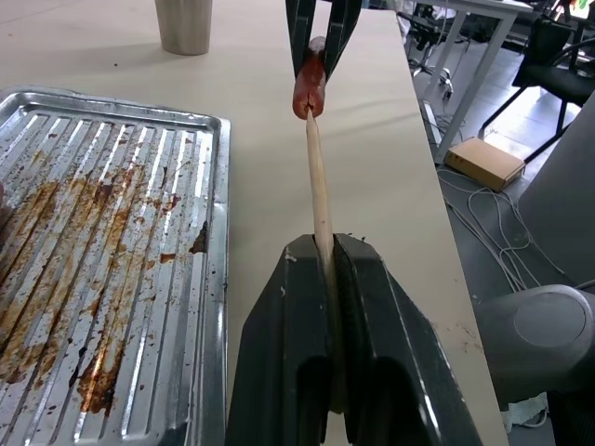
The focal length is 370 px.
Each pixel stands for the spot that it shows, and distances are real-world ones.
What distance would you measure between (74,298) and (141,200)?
65 millimetres

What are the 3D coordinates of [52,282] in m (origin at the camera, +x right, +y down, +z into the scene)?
(-0.099, 0.023, 0.151)

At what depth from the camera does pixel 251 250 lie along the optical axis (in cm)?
17.7

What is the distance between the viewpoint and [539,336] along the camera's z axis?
0.323m

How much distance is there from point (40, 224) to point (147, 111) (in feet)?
0.368

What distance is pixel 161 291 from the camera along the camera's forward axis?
152 mm

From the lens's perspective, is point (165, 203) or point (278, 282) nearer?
point (278, 282)

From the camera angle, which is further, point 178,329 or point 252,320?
point 178,329

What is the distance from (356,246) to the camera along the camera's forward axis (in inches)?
3.36

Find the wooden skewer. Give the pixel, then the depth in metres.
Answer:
[318,177], 0.128 metres

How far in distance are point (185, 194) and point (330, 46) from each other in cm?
10.8

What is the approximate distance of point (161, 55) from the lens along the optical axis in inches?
13.86

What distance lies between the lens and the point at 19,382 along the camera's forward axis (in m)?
0.121

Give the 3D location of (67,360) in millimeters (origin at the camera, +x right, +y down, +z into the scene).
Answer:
(-79, 47, 128)

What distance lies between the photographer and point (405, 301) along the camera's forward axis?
6.9 cm

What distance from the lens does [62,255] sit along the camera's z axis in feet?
0.529

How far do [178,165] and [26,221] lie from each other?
3.22 inches

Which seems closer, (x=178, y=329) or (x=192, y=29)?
(x=178, y=329)
